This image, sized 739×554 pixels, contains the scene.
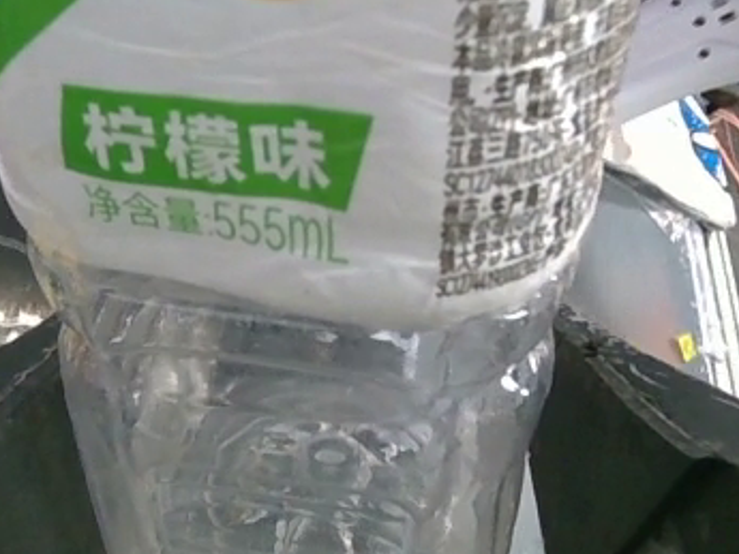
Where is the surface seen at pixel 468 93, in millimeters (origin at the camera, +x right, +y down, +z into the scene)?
(7, -14, 61)

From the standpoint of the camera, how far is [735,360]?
93.0 centimetres

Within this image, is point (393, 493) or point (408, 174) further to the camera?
point (393, 493)

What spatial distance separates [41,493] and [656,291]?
33.43 inches

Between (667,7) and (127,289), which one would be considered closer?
(127,289)

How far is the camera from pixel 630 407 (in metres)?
0.099

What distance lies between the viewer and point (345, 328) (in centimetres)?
8.0

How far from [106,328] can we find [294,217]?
0.092 feet

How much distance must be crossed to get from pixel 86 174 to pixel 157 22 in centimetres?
1.7

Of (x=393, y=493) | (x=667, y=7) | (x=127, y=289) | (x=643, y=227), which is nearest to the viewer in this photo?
(x=127, y=289)

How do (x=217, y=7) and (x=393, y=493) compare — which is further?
(x=393, y=493)

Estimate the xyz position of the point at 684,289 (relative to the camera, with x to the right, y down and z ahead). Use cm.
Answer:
(34.1, 1.2, 92.4)

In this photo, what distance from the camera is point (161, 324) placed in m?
0.085

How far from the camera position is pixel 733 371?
91.8 cm

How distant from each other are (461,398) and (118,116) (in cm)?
4.7

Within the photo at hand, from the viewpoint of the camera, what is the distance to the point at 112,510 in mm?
111

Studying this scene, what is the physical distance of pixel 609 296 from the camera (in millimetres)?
827

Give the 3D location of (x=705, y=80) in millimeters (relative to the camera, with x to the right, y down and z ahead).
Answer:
(188, -111, 465)

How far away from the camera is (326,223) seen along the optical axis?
0.071 meters

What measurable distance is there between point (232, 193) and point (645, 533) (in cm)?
6.1

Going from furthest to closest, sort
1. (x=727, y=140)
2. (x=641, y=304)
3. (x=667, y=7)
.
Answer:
(x=727, y=140) > (x=641, y=304) > (x=667, y=7)

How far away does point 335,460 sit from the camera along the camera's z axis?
0.322 feet
